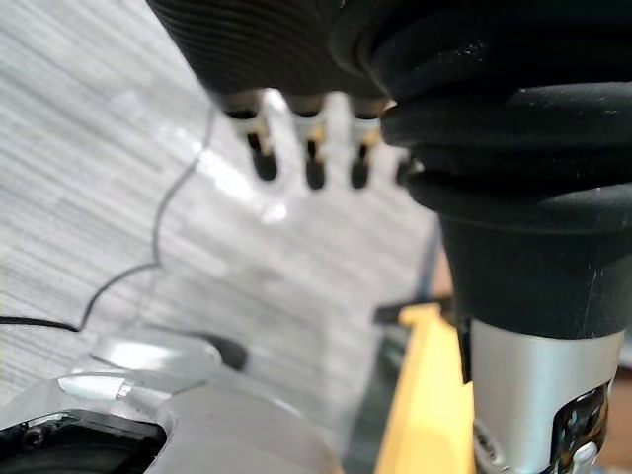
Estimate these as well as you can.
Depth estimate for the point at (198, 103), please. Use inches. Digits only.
25.1
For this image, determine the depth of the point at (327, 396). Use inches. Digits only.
24.4
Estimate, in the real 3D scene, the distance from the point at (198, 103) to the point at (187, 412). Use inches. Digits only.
25.3
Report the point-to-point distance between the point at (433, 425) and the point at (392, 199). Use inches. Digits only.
22.6
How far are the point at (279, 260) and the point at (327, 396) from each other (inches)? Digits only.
11.9
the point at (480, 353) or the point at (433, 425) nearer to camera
point at (480, 353)
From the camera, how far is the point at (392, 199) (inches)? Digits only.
34.1
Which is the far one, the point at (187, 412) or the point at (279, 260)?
point at (279, 260)
